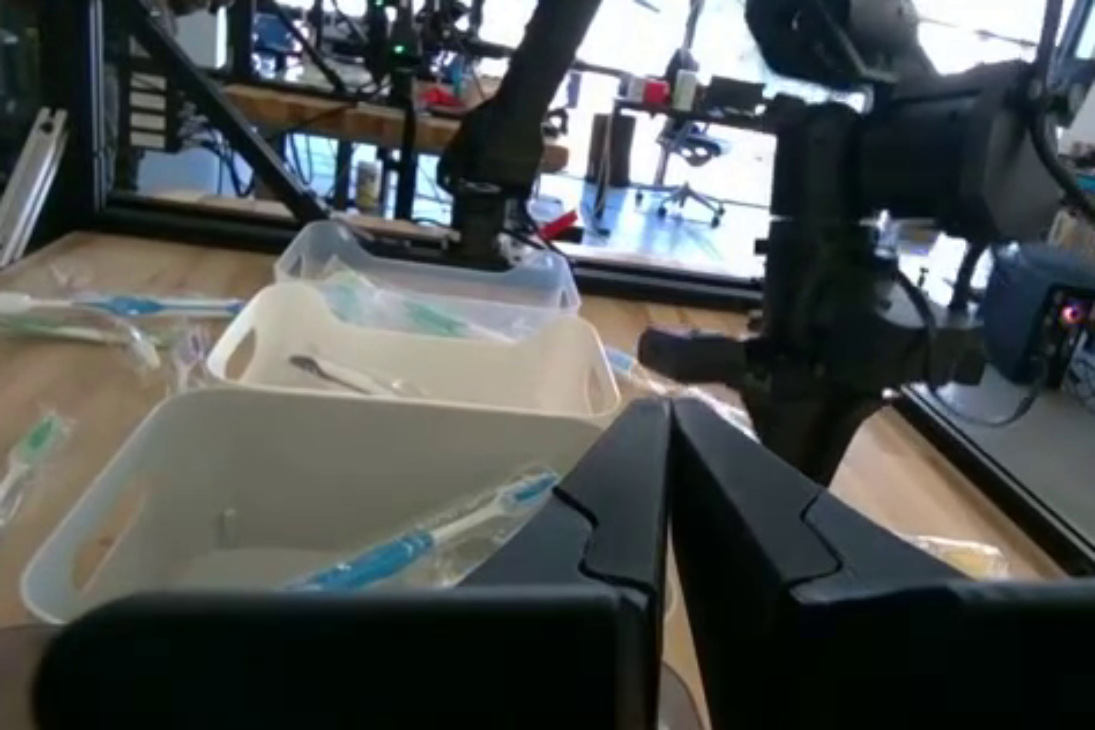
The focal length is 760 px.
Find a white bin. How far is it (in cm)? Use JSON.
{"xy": [546, 373], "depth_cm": 47.9}
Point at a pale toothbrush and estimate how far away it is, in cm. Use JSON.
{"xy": [386, 560], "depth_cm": 28.7}
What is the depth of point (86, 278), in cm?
58.6
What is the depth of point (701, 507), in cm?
8.6
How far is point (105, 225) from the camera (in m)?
0.687
